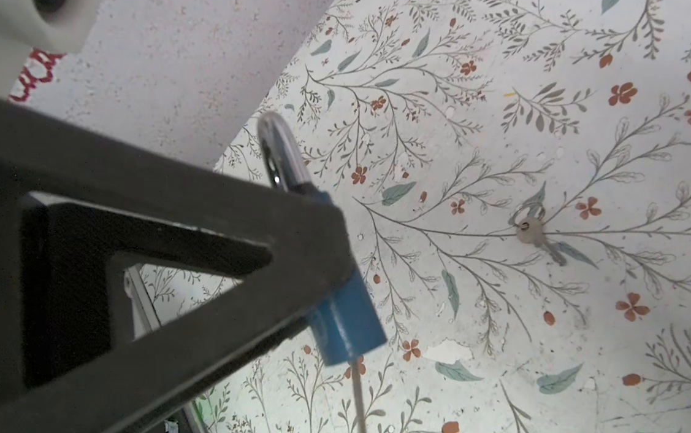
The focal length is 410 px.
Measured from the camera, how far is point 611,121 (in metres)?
0.261

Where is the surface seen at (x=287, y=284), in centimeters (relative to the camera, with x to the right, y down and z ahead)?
(-1.1, 1.3, 8.0)

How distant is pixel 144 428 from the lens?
0.108m

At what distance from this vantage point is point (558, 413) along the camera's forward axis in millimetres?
203

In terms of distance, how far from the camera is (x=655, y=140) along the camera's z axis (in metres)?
0.239

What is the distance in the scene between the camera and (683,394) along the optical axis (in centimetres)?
17.7

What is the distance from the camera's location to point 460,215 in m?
0.297

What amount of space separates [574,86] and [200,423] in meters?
0.394

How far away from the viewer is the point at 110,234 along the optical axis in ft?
0.401

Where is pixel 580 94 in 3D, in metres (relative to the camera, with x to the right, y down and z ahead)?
(0.164, -0.078, 0.283)

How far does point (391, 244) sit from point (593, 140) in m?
0.155

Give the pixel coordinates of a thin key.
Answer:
[360,413]

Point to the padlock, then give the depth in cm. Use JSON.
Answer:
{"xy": [346, 320], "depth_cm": 9.0}

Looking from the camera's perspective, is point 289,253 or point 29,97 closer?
point 289,253

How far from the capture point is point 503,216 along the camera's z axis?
0.276 metres

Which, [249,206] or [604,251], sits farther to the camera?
[604,251]

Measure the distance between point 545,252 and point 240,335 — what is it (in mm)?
225

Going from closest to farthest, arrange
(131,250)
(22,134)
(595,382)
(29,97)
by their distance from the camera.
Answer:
(22,134), (131,250), (595,382), (29,97)

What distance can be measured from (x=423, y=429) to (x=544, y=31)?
0.967ft

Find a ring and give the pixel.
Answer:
(539, 237)
